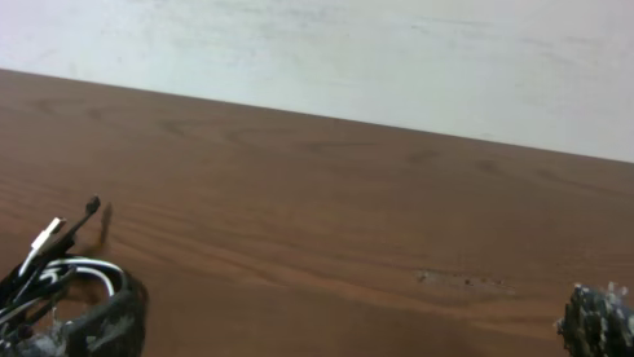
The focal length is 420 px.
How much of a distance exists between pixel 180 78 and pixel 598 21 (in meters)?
0.574

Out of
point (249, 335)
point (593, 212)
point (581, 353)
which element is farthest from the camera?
point (593, 212)

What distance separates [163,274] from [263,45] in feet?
1.223

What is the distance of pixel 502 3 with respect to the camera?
19.73 inches

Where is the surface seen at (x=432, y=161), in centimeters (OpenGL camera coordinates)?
(14.7, 2.2, -52.3)

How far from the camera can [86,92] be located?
65.8 cm

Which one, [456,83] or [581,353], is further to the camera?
[456,83]

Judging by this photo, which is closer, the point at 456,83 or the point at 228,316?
the point at 228,316

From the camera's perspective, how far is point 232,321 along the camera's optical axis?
0.302 m

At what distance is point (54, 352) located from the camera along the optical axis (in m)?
0.072

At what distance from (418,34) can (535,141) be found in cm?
22.2

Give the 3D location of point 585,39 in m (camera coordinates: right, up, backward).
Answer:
(0.332, 0.172, -0.496)

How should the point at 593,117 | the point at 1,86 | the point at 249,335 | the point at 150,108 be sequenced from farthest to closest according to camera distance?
the point at 1,86 → the point at 150,108 → the point at 593,117 → the point at 249,335

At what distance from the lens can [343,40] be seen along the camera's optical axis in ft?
1.869

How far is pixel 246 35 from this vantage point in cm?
59.9

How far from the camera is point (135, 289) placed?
32.7 centimetres

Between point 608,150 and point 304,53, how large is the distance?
1.451 ft

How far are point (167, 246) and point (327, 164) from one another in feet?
0.689

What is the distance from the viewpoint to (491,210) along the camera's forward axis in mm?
434

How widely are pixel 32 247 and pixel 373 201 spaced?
1.004 feet

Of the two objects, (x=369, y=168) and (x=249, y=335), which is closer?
(x=249, y=335)

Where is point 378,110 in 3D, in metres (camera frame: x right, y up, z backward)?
(0.089, 0.098, -0.603)

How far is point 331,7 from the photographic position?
0.553 metres
